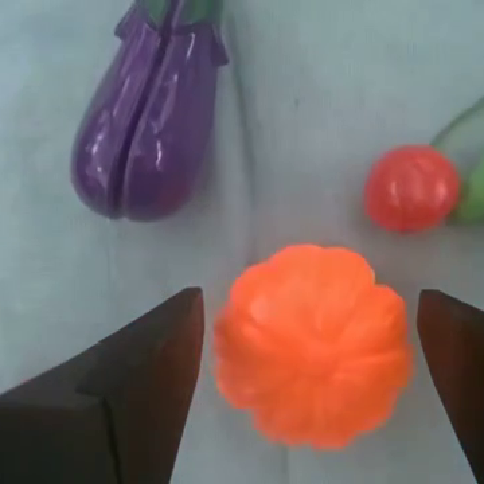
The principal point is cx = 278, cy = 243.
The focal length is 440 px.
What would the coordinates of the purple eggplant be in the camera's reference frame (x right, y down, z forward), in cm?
(-3.1, -3.0, 10.2)

